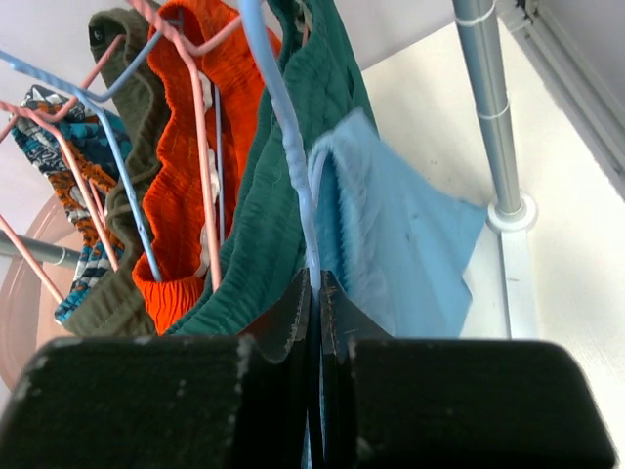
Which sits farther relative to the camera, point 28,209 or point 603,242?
point 28,209

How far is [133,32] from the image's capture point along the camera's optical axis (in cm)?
30.0

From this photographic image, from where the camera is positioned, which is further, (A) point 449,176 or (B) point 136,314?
(A) point 449,176

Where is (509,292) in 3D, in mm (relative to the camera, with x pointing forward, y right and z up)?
(474, 254, -60)

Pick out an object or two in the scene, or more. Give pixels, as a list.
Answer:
- dark teal shorts (283, 196)
- thin light blue hanger wire (287, 126)
- light blue shorts (401, 234)

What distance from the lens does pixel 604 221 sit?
0.465m

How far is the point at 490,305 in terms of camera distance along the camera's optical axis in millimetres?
491

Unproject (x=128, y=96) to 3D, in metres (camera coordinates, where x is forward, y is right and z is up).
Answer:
(0.327, -0.166, 0.135)

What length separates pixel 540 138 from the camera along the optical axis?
0.530 meters

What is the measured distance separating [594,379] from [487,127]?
32.8 centimetres

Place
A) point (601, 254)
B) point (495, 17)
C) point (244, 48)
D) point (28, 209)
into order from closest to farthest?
point (495, 17), point (244, 48), point (601, 254), point (28, 209)

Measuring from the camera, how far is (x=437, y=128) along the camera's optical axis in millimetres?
600

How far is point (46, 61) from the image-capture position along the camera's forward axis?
48.6cm

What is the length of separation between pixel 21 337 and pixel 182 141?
720 millimetres

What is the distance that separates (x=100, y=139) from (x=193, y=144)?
0.173 m

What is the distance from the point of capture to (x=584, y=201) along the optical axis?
0.481m

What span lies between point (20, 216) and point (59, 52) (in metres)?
0.430

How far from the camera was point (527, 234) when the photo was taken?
500 mm
